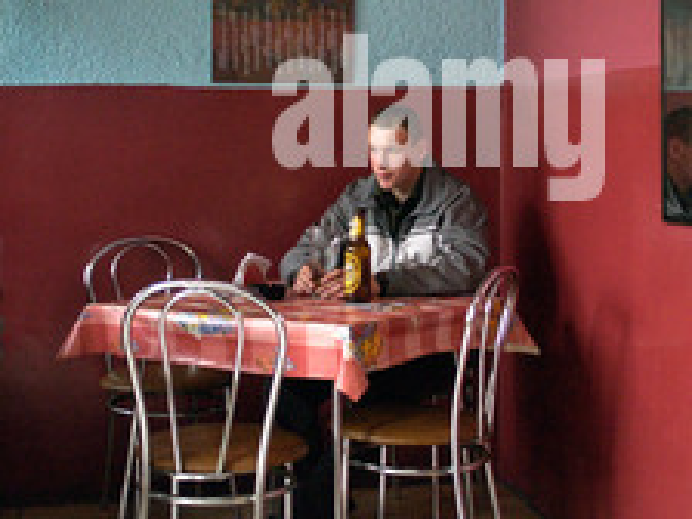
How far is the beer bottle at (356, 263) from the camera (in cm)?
397.9
